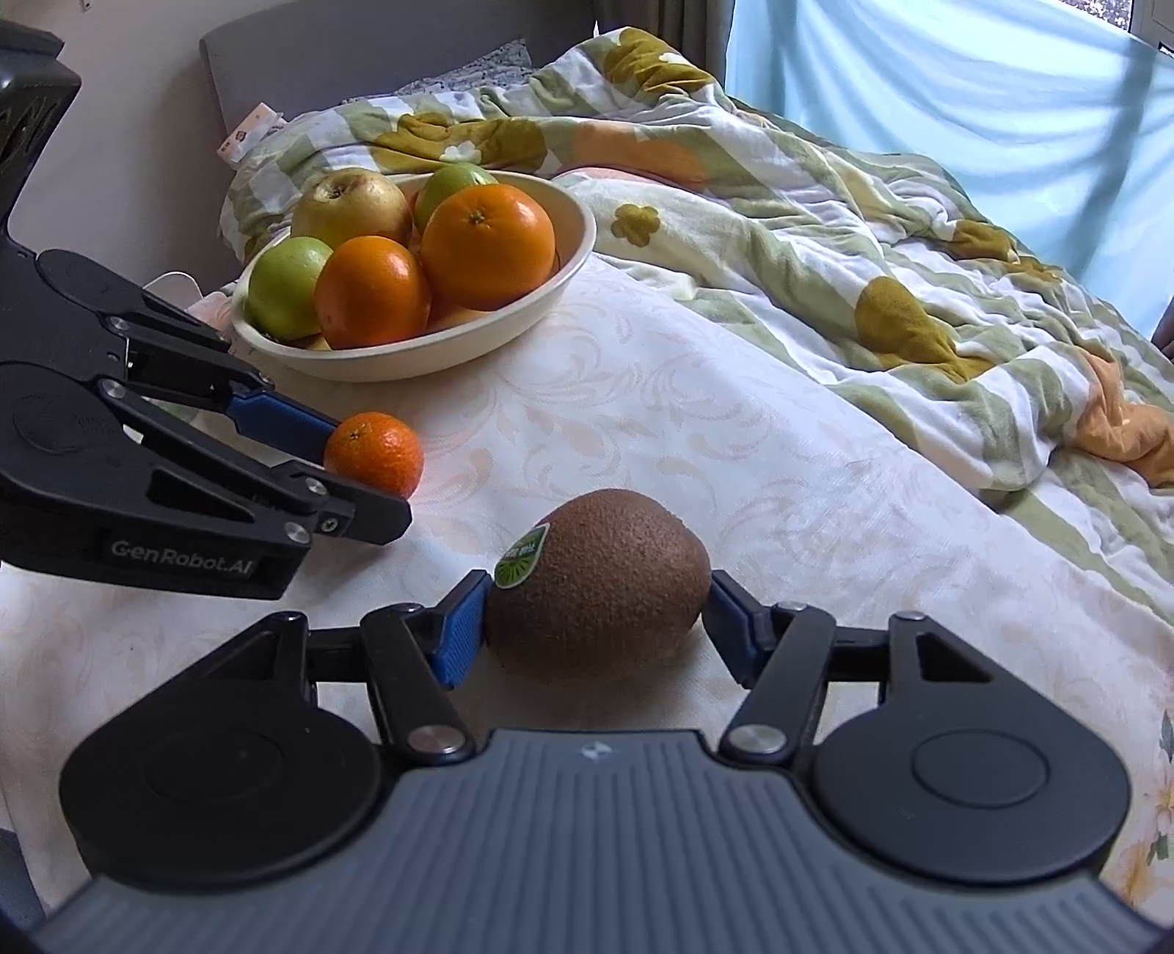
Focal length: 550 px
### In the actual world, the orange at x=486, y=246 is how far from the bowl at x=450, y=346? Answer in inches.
1.6

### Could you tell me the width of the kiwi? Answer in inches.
2.1

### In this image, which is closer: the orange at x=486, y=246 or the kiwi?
kiwi

